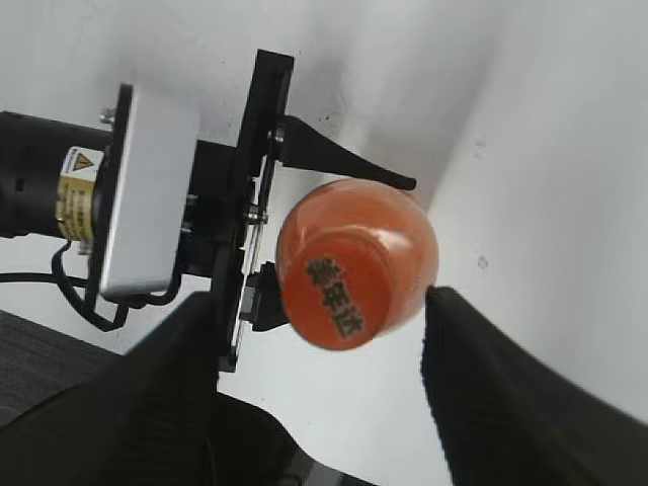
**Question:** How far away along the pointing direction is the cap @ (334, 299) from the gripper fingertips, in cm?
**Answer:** Approximately 0.8 centimetres

